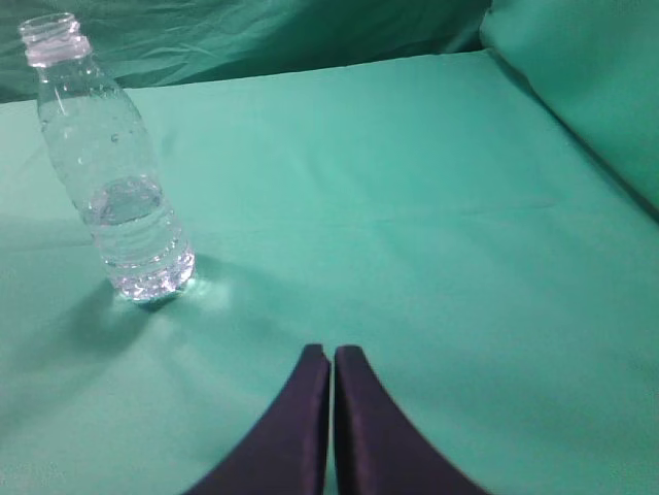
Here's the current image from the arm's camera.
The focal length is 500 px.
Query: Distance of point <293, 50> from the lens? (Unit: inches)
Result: About 26.6 in
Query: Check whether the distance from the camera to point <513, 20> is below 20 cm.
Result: No
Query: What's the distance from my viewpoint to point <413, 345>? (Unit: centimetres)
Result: About 28.2 cm
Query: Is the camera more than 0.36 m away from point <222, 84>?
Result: Yes
